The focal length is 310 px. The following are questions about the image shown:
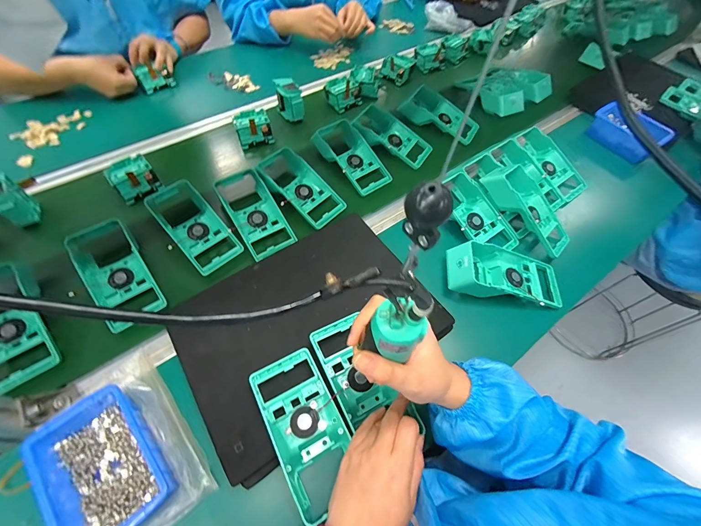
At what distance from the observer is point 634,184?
0.769m

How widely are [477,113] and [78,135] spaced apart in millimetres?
927

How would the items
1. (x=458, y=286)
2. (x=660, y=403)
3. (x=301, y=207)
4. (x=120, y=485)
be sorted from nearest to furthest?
(x=120, y=485)
(x=458, y=286)
(x=301, y=207)
(x=660, y=403)

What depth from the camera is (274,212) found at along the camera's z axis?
22.21 inches

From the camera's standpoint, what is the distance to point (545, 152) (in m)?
0.673

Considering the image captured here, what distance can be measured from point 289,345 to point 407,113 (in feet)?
1.946

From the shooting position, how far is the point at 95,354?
456 mm

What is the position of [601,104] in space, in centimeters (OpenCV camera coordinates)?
(63.2, -39.8, 79.0)

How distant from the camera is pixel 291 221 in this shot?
564 mm

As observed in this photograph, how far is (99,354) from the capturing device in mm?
459

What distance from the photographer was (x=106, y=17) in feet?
2.421

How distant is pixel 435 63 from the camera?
87.2cm

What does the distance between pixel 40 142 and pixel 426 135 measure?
83.4 centimetres

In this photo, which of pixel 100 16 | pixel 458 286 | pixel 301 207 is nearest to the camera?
pixel 458 286

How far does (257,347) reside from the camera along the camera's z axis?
0.436 metres

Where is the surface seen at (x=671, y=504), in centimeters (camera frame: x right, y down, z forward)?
(25.8, 19.4, 25.2)

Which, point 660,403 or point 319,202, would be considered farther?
point 660,403

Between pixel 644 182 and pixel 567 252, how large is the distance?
0.244m

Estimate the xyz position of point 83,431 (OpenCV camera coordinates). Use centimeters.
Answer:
(-31.9, 20.2, 37.5)

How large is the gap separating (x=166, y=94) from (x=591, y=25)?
1.357 meters

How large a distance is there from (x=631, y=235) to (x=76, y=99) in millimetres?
1451

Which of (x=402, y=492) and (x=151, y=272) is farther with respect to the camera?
(x=151, y=272)

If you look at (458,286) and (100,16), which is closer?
(458,286)
